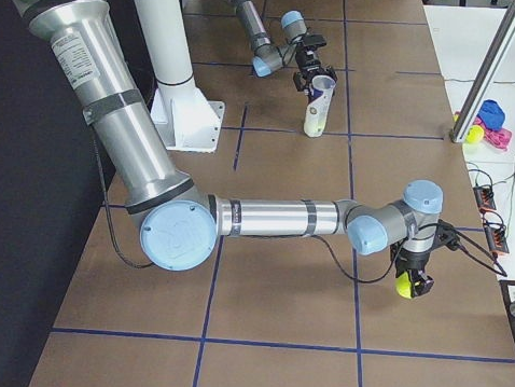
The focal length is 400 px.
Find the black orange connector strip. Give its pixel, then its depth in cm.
(496, 235), 128.7 cm
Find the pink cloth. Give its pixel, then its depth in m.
(501, 138), 1.581 m
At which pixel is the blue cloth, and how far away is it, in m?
(491, 114), 1.671 m
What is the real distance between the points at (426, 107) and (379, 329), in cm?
95.7
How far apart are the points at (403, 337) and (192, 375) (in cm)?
54.2
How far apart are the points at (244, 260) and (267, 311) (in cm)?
17.3
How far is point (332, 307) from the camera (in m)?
1.08
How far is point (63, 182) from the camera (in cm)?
118.4
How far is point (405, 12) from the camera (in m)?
1.99
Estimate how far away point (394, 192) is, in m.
1.31
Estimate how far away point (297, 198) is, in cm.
129.4
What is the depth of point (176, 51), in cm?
118.3
